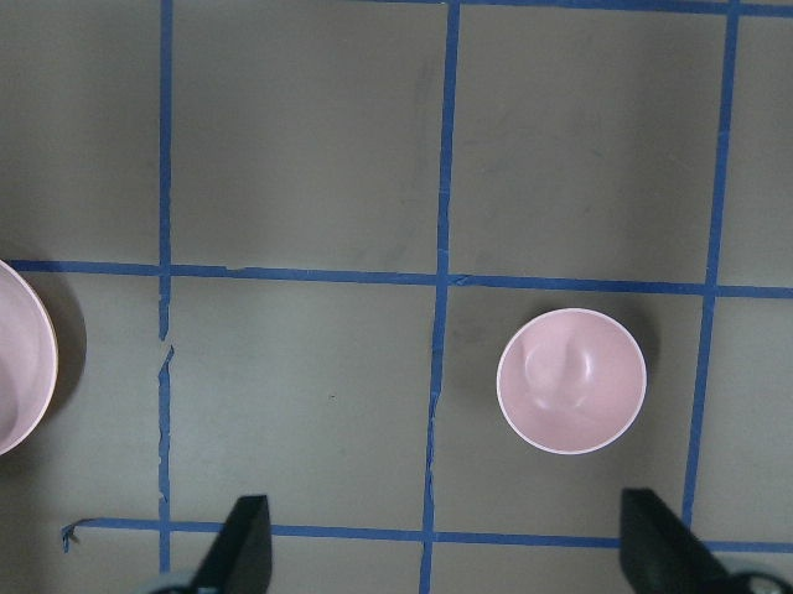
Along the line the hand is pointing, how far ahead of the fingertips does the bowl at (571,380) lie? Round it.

35 centimeters

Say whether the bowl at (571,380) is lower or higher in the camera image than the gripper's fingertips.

higher

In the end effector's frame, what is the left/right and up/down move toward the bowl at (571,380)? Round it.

14 centimeters to the right, 5 centimeters down

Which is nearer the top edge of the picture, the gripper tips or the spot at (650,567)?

the gripper tips

